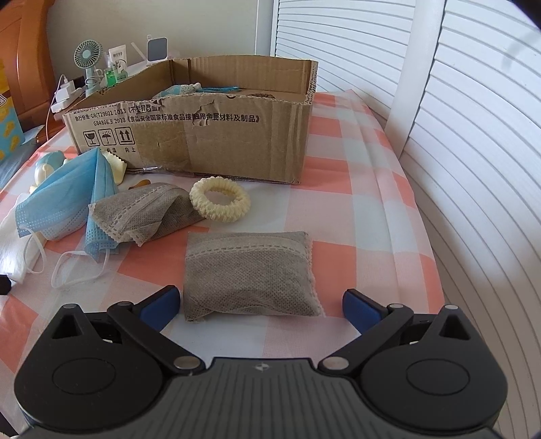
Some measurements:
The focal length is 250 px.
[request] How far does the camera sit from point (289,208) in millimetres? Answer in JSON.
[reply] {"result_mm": 202}
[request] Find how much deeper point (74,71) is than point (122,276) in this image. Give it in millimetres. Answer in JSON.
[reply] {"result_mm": 480}
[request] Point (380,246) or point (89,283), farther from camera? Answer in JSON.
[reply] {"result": "point (380,246)"}
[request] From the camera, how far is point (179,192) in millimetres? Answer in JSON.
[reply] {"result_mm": 177}
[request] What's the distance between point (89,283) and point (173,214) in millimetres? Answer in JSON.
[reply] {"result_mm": 84}
